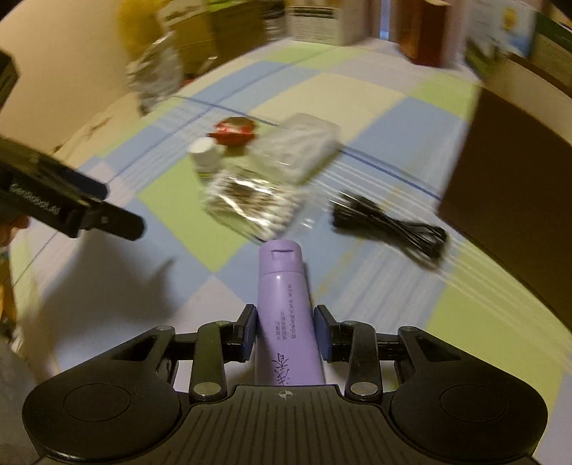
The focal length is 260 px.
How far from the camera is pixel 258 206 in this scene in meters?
0.202

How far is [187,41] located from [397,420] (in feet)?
4.359

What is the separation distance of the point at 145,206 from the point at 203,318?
0.142m

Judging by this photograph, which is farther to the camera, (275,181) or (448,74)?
(448,74)

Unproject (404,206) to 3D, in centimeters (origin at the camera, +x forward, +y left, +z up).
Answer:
(20.8, -10.0, 3.5)

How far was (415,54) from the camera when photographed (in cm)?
35.6

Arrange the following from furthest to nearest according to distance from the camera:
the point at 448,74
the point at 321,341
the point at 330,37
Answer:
the point at 330,37
the point at 448,74
the point at 321,341

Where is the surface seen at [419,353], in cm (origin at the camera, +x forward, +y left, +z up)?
(7.0, -4.1, -3.2)

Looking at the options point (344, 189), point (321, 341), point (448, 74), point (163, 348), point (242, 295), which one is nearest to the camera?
point (163, 348)

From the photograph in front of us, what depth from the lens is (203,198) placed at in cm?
21.4

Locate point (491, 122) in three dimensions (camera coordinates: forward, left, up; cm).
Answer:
(10.9, -12.0, 7.3)

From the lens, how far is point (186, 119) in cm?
33.4

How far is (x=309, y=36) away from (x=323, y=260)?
0.542 metres

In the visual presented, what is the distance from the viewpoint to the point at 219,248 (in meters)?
0.205

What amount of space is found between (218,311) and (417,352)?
0.450 ft

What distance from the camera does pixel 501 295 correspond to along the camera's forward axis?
15.3 cm

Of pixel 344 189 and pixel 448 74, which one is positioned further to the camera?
pixel 448 74

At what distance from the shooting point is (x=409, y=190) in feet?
0.711

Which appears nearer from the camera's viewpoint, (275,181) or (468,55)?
(275,181)

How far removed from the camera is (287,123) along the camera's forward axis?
249mm

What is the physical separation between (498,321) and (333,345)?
147mm

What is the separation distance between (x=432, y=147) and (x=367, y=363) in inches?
10.32

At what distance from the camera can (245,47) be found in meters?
1.004
